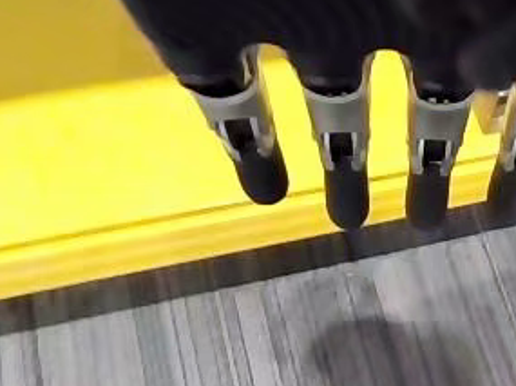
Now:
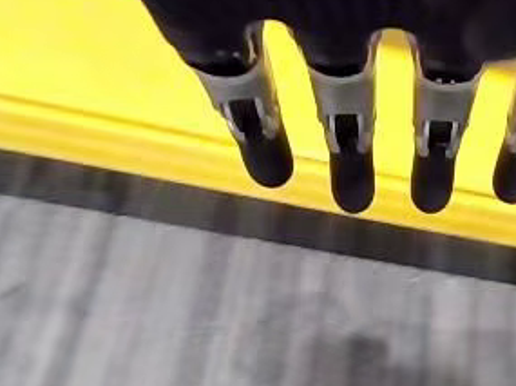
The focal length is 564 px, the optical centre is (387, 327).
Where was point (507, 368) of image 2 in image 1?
[472, 320]
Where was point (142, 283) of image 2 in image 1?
[91, 380]
